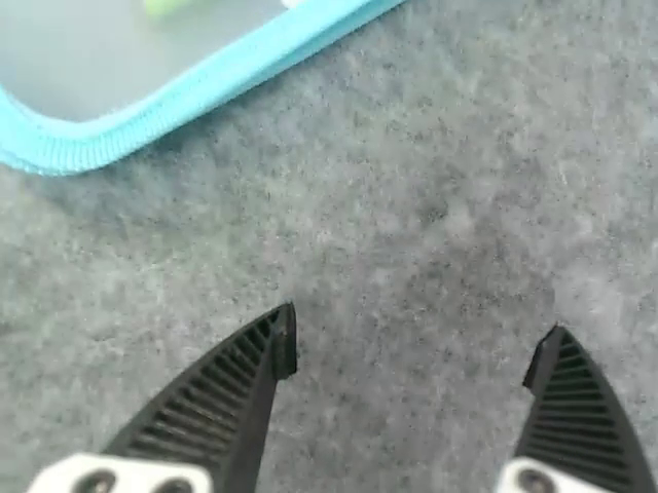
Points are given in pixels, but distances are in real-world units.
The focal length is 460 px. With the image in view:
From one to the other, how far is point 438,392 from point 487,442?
2.3 centimetres

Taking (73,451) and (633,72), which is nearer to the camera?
(73,451)

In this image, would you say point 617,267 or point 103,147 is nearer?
point 103,147

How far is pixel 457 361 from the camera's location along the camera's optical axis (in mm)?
152

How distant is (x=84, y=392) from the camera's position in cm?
13.0

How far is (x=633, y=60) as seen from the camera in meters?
0.188

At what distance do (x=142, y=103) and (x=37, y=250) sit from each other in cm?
5.2

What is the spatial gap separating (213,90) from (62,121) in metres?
0.045

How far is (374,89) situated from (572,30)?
8.8 centimetres

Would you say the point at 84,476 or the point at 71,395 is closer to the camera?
the point at 84,476

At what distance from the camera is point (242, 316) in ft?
0.463

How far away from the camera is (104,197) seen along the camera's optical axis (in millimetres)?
139

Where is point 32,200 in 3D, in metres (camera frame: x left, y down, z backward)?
(0.089, -0.013, -0.134)

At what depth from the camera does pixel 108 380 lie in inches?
5.17

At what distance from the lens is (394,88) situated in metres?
0.165

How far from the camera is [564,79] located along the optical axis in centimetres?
18.0

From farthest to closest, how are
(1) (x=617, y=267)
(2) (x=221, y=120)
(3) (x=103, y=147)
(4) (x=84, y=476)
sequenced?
(1) (x=617, y=267) > (2) (x=221, y=120) > (3) (x=103, y=147) > (4) (x=84, y=476)

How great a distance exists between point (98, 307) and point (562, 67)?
18.5cm

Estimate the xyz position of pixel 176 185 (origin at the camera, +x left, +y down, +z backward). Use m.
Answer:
(0.050, -0.019, -0.143)

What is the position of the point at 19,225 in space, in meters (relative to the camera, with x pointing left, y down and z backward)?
(0.091, -0.006, -0.133)

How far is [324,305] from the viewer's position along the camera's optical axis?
0.147 metres

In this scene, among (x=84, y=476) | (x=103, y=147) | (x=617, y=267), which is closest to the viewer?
(x=84, y=476)

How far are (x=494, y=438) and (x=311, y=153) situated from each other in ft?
0.363
